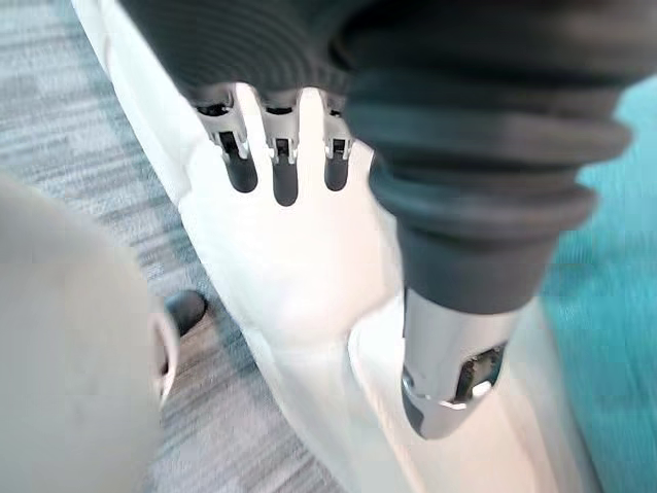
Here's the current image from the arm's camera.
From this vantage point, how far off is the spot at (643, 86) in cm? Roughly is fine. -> 13
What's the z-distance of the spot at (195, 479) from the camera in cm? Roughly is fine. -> 54
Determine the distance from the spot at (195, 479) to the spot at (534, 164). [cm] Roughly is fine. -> 70
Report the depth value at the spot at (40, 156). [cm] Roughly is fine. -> 55
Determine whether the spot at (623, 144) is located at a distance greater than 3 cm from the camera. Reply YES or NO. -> YES
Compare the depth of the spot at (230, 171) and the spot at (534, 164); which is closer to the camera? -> spot at (534, 164)
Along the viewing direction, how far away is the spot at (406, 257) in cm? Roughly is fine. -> 7
